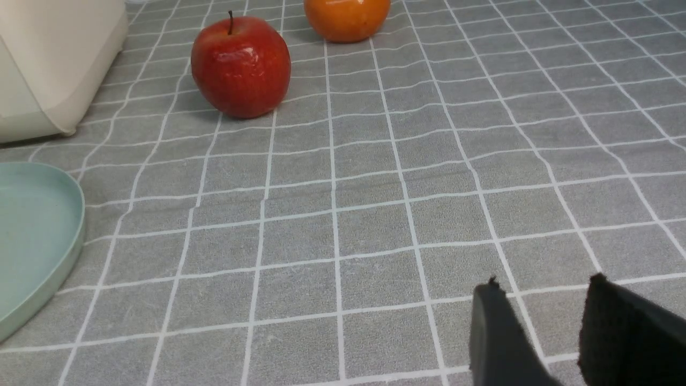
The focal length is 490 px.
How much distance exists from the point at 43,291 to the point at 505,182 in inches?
11.55

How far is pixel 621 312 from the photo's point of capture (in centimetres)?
9.4

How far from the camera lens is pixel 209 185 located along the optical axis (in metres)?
0.36

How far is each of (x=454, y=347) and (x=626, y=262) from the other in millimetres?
111

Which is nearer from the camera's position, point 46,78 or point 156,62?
point 46,78

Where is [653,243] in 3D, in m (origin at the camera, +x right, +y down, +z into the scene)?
(0.170, 0.024, 0.277)

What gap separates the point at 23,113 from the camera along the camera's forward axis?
384 millimetres

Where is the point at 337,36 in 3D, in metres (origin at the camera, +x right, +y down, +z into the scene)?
(-0.017, -0.172, 0.505)

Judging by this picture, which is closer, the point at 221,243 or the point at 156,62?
the point at 221,243

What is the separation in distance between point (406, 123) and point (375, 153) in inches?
1.86

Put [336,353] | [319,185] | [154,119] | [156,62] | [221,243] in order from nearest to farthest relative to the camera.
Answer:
[336,353] → [221,243] → [319,185] → [154,119] → [156,62]

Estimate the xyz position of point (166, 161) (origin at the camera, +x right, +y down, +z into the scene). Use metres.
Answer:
(-0.149, -0.032, 0.388)

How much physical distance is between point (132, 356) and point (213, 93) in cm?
22.2

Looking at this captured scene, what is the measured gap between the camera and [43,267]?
312 millimetres

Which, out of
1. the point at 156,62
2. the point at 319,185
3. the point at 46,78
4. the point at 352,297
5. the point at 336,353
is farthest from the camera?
the point at 156,62

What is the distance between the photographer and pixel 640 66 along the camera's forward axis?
0.42 m

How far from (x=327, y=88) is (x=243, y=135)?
0.10 m

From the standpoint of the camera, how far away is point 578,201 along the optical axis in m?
0.31

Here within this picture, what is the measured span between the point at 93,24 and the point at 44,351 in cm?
32.5

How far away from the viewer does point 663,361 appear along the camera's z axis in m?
0.08

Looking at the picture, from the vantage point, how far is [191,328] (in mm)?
268

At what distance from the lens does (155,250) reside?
316 mm

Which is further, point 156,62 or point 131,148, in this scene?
point 156,62
